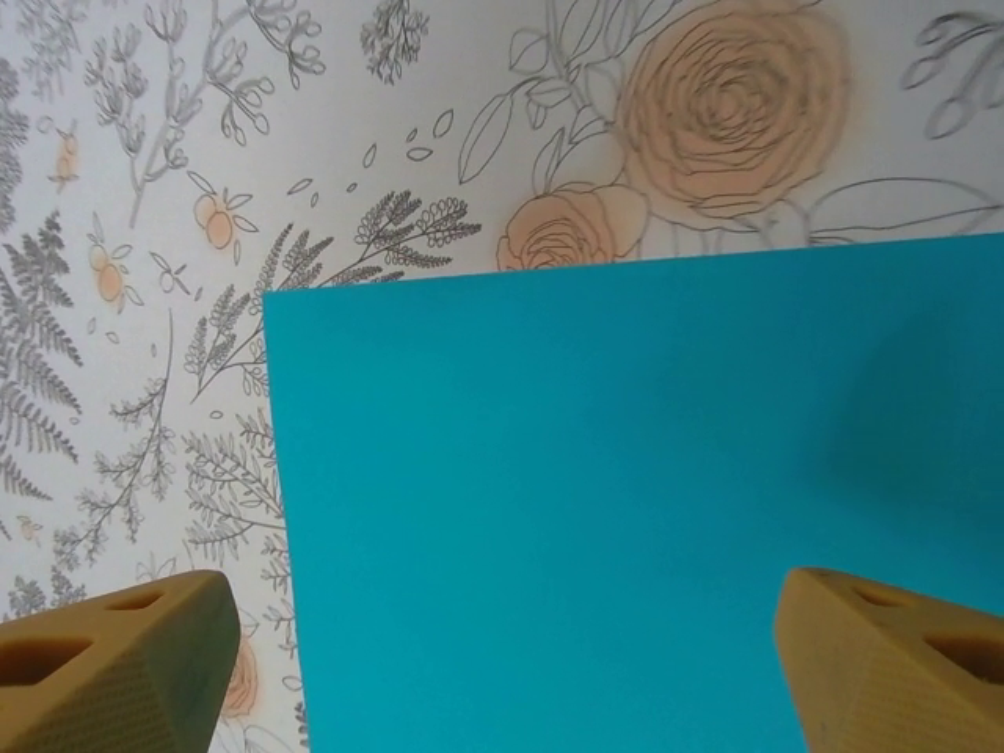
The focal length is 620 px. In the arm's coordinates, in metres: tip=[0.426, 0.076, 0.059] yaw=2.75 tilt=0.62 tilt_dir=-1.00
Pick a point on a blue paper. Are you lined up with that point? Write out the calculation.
Blue paper: pixel (559, 479)
Going straight down, the gripper lands at: (608, 516)
Error right in the picture ≈ -0.011 m
Error up in the picture ≈ 0.006 m
Picture right, in the arm's axes = (cos(yaw), sin(yaw)) = (cos(2.75), sin(2.75)) = (-0.924, 0.382)
Picture up, in the arm's axes = (-sin(yaw), cos(yaw)) = (-0.382, -0.924)
Move = error right × picture right + error up × picture up = -0.011 × (-0.924, 0.382) + 0.006 × (-0.382, -0.924) = (0.008, -0.010) m
Target = tip + move = (0.426, 0.076) + (0.008, -0.010) = (0.434, 0.066) m
Length of the move = √(0.008² + (-0.010)²) = 0.013 m
Lined up (within 0.02 m)? 0.013 < 0.02, so yes
